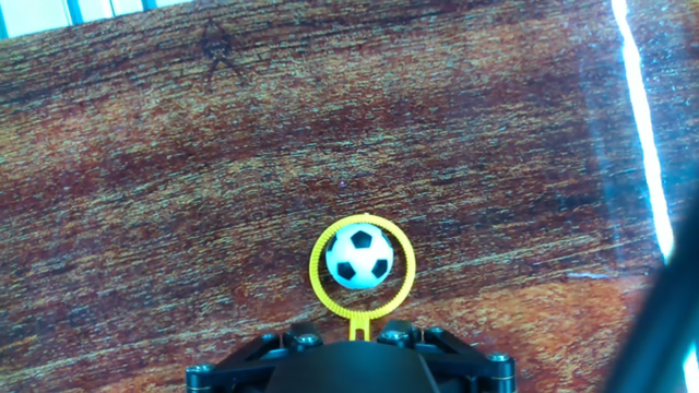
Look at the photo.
direct distance point (x=643, y=292)–the ball at (x=360, y=257) (millimeters): 173
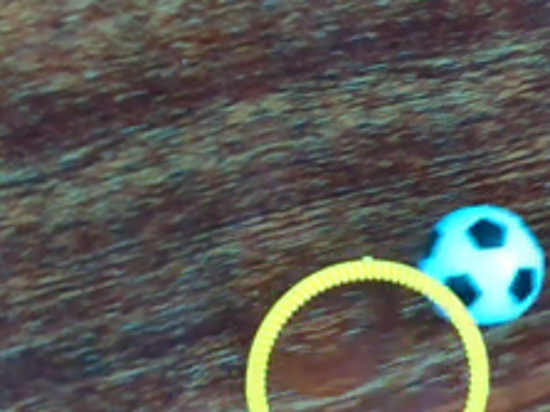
direct distance the ball at (x=487, y=262)–point (x=464, y=228) (millimeters): 12
